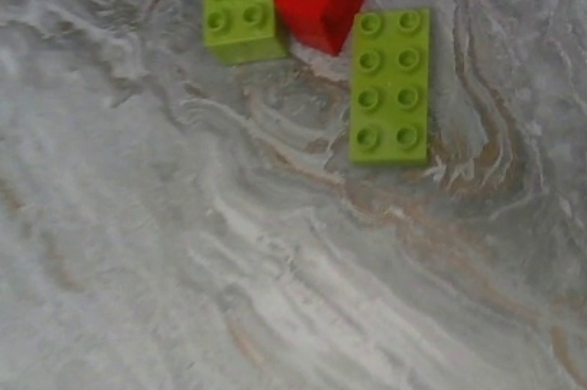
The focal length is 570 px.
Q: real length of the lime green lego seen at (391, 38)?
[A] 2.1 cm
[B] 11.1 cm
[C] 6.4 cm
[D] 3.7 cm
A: C
